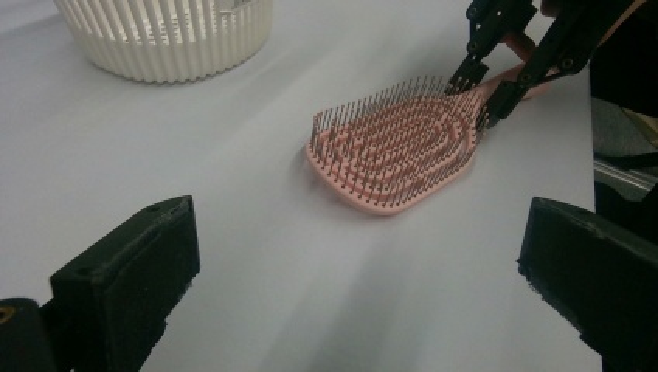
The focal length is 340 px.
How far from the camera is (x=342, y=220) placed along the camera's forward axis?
185 millimetres

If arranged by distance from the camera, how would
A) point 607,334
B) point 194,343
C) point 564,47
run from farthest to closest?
point 564,47
point 194,343
point 607,334

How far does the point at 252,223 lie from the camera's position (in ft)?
0.576

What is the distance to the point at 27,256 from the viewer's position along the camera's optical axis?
0.150 meters

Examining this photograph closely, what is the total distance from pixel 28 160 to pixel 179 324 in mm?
130

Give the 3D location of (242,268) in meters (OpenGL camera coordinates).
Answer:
(-0.041, -0.039, -0.160)

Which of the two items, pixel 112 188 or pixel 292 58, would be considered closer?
pixel 112 188

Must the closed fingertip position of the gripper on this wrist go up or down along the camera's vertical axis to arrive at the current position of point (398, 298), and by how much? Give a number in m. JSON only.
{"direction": "down", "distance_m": 0.046}

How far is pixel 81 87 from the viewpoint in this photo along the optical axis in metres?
0.222

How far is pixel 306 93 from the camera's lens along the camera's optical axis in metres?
0.250

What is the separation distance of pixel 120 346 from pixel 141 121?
7.18 inches

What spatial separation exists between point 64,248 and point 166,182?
5.5 cm

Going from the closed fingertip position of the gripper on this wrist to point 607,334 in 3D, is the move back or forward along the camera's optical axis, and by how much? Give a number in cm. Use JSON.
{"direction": "back", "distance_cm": 4.8}

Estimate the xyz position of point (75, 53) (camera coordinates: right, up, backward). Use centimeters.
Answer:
(-18.4, 9.6, -24.2)

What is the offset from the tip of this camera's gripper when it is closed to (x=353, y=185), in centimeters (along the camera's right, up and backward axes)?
(0.3, 0.8, -7.2)

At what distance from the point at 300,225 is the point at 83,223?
0.348ft

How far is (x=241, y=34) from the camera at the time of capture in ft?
0.783

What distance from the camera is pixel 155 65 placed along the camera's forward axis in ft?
0.713

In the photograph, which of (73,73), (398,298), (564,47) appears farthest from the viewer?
(73,73)

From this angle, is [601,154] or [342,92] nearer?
[342,92]

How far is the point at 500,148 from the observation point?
242 millimetres

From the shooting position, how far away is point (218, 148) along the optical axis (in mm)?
205

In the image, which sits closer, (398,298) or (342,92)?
(398,298)

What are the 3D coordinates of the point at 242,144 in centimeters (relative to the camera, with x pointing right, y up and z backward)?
(-5.4, 2.6, -21.0)

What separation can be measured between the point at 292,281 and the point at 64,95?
7.60 inches

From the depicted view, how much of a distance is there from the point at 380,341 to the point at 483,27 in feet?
0.680

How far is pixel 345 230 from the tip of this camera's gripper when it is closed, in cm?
7.0
